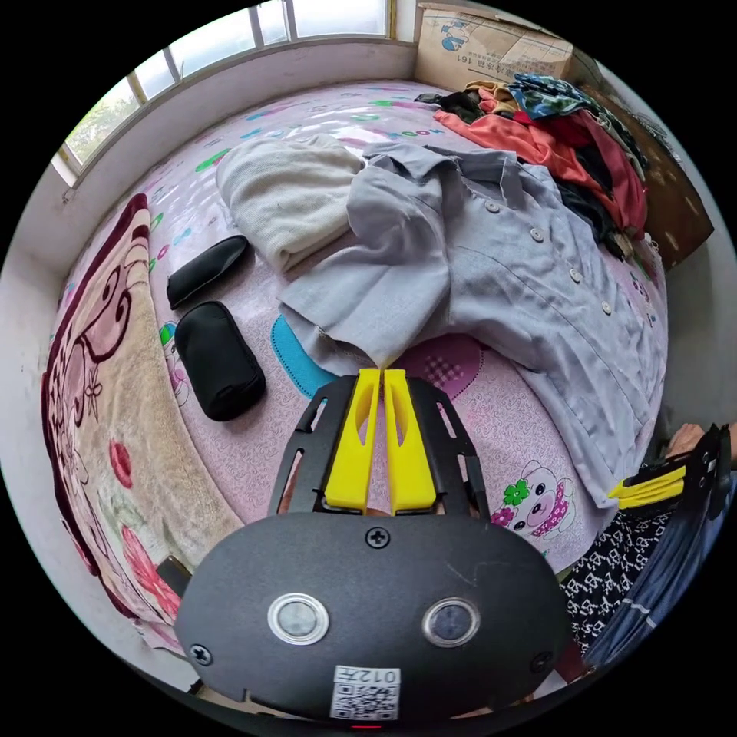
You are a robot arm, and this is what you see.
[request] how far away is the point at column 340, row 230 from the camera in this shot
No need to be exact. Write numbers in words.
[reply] nine inches
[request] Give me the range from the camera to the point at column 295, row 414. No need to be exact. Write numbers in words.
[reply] eight inches
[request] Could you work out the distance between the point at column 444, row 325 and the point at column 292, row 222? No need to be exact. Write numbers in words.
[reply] eight inches
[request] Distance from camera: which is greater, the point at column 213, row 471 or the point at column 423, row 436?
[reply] the point at column 213, row 471
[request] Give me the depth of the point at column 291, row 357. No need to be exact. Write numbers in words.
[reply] nine inches
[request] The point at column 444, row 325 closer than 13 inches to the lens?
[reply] yes
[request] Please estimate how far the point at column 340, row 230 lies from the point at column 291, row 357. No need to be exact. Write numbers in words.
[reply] seven inches
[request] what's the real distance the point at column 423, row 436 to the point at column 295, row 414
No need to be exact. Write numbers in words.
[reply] six inches
